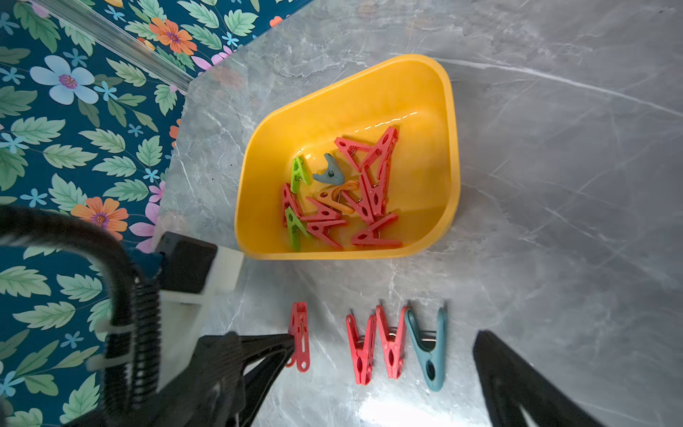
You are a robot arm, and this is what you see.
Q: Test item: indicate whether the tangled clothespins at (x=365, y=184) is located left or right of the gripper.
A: Right.
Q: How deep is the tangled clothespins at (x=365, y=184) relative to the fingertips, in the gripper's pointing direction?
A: Approximately 7.1 inches.
